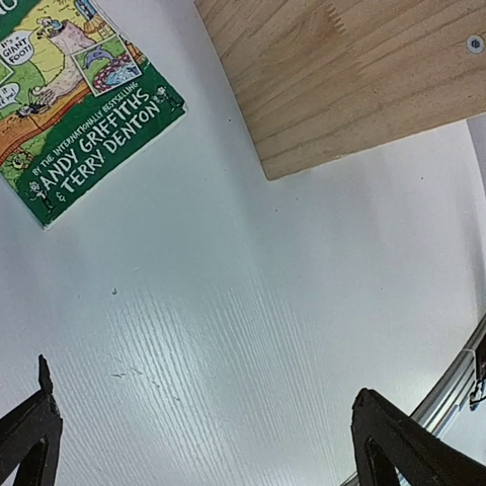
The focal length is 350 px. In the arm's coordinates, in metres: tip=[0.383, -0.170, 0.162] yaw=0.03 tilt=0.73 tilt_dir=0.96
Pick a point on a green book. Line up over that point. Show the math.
Green book: at (58, 96)
Spot straight below the gripper: (104, 334)
Gap right in the image: about -0.047 m
Gap up in the image: about 0.159 m
Image right, in the arm's axes = (cos(yaw), sin(yaw)) = (cos(0.03), sin(0.03)) = (1.000, 0.030)
Image up, in the arm's axes = (-sin(yaw), cos(yaw)) = (-0.030, 1.000)
Move = gap right * image right + gap up * image up = -0.047 * (1.000, 0.030) + 0.159 * (-0.030, 1.000) = (-0.052, 0.158) m
New position = tip + move = (0.383, -0.170) + (-0.052, 0.158) = (0.331, -0.012) m
Length of the move = sqrt((-0.052)^2 + 0.158^2) = 0.166 m
Lined up already (within 0.02 m)? 0.166 >= 0.02, so no
